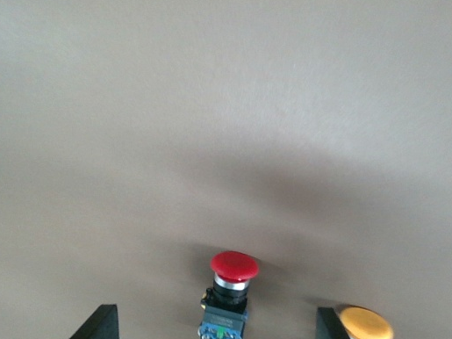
width of the red button at [235, 267] ... 38 mm
range the red button at [235, 267] to the yellow-orange-capped button at [366, 326] ... 109 mm
depth to the red button at [235, 267] ... 268 mm
depth of the yellow-orange-capped button at [366, 326] ... 256 mm
